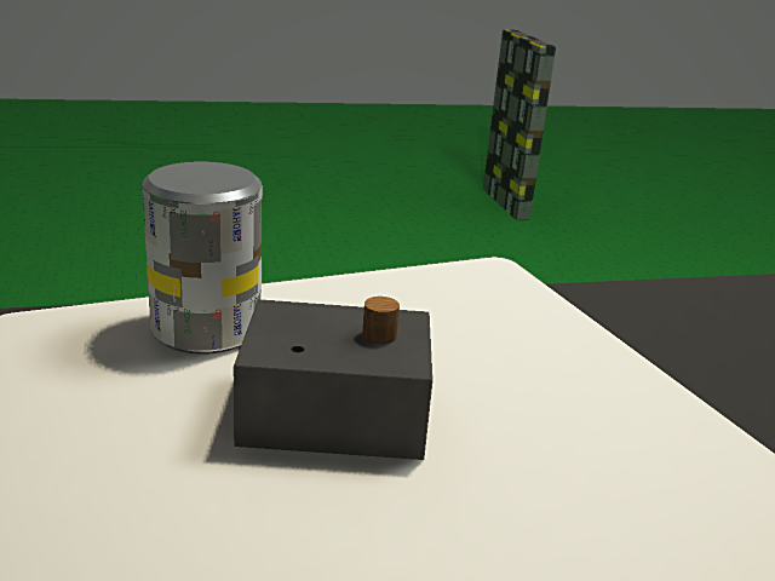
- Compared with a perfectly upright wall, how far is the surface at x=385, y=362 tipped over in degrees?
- 90 deg
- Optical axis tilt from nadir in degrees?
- 65 deg
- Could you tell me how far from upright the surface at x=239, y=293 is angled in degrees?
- 0 deg
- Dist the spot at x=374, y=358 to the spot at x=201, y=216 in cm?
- 14.1 centimetres
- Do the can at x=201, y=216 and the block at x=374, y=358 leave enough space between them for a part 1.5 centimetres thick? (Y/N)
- Y
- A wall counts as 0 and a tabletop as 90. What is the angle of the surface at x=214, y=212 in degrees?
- 0 deg
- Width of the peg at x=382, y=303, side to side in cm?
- 2.0 centimetres
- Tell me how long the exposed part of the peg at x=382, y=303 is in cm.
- 2.0 centimetres
